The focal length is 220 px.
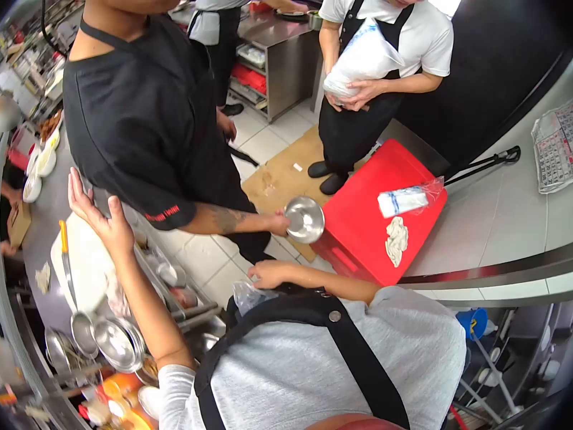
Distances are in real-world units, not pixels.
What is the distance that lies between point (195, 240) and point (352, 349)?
140.3 centimetres

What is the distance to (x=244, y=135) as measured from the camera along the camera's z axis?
1.67 meters

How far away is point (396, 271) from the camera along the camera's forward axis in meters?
0.85

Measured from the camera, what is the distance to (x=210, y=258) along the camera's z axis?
4.530 feet

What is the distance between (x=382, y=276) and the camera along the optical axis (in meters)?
0.86

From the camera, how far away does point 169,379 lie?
0.24 m

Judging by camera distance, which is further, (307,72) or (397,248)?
(307,72)

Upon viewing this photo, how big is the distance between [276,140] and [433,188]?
3.936 feet

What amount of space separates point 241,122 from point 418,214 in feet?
4.94

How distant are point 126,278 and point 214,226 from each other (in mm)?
228

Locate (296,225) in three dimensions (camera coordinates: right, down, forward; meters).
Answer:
(0.033, 0.035, 0.757)

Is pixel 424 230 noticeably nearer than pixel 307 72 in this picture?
Yes

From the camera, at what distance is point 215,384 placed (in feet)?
0.64

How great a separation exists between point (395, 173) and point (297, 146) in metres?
0.86

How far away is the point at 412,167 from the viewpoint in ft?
3.27

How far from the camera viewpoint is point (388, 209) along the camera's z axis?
3.048 ft

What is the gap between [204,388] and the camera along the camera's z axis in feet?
0.64

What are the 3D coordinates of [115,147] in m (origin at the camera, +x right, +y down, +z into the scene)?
(-0.188, -0.075, 0.180)

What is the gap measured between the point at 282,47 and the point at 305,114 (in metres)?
0.62

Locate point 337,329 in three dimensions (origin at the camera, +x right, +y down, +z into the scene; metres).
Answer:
(0.058, 0.128, 0.220)
